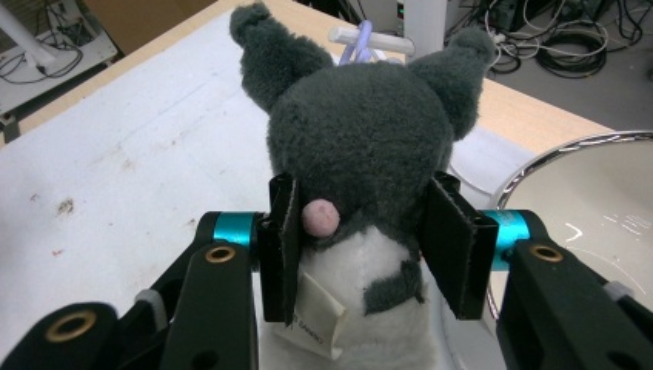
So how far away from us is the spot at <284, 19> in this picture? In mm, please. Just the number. 472
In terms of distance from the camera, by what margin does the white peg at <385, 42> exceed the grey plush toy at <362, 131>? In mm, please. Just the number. 79
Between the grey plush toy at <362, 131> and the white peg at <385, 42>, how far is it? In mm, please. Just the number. 98
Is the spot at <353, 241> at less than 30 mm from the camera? No
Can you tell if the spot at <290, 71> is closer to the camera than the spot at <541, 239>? No
